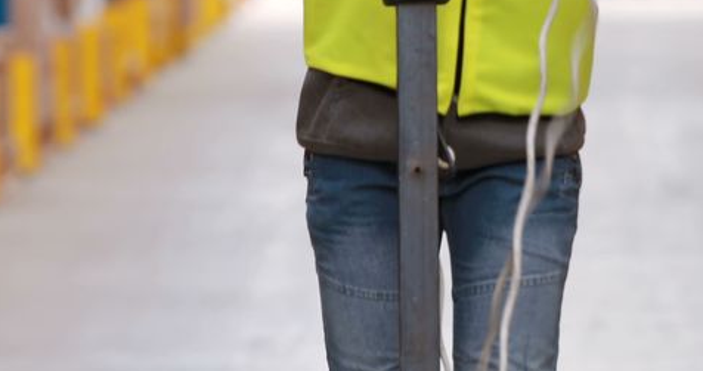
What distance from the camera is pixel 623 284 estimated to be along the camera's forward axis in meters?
15.8

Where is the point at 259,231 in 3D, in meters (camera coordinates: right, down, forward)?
(-0.32, 0.16, 18.15)

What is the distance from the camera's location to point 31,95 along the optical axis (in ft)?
70.1

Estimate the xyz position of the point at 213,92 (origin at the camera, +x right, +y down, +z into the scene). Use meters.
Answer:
(-0.75, -0.50, 28.03)

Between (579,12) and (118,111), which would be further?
(118,111)

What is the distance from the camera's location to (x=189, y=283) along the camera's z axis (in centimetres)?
1607

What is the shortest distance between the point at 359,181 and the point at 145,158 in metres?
15.9

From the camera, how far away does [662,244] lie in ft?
57.0

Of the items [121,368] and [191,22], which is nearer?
[121,368]

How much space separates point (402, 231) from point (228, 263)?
34.8ft

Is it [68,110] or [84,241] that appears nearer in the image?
[84,241]

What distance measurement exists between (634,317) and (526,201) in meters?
8.40

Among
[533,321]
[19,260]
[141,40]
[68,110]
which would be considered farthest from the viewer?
[141,40]

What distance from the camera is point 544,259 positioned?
257 inches

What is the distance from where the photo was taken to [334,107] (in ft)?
21.5

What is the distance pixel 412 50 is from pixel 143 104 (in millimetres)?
20925

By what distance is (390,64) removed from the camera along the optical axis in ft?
21.2

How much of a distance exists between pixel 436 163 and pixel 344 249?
1.65 feet

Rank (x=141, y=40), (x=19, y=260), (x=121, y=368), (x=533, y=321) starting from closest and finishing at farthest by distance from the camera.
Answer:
(x=533, y=321) → (x=121, y=368) → (x=19, y=260) → (x=141, y=40)

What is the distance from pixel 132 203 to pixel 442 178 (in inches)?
524

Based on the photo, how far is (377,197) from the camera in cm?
658

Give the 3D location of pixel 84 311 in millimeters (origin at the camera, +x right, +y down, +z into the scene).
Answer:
(-776, 365, 15115)

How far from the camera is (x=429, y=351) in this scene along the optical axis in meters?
6.26
